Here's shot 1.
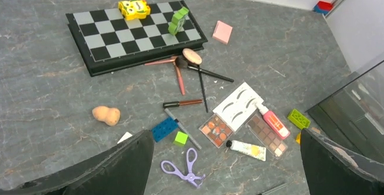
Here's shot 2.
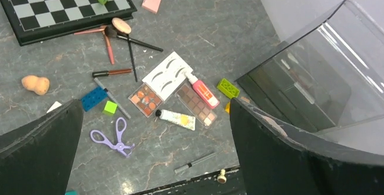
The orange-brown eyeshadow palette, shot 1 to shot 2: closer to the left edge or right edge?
left edge
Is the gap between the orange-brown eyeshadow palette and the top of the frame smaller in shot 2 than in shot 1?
yes
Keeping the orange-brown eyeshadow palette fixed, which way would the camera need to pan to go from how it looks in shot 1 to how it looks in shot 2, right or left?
right
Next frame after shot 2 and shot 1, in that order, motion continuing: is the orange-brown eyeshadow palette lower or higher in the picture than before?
lower
